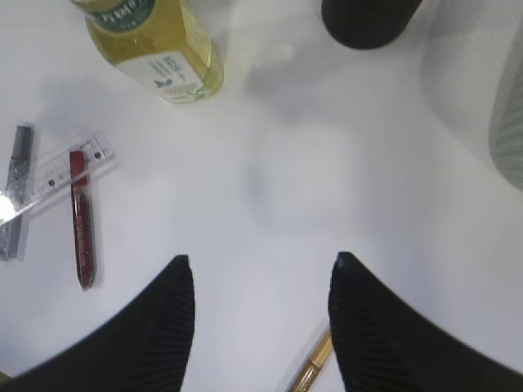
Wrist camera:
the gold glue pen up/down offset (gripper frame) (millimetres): down 217
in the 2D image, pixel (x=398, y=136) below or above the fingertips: above
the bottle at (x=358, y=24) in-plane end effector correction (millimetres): right 81, then up 54
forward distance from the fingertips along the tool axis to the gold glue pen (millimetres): 144
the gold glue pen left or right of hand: right
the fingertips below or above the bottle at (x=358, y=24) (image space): below
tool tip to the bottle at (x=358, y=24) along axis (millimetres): 234
